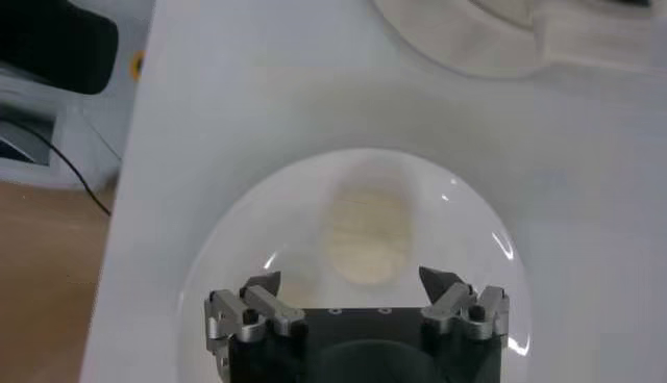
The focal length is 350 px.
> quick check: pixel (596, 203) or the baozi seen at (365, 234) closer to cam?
baozi seen at (365, 234)
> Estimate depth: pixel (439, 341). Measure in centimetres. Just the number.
14.6
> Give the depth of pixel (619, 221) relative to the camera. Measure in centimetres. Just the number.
36.6
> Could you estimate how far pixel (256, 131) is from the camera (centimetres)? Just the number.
30.3
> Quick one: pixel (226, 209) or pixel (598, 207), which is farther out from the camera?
pixel (598, 207)
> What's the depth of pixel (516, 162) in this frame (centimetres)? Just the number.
34.8
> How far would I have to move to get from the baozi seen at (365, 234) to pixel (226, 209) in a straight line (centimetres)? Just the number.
12.3
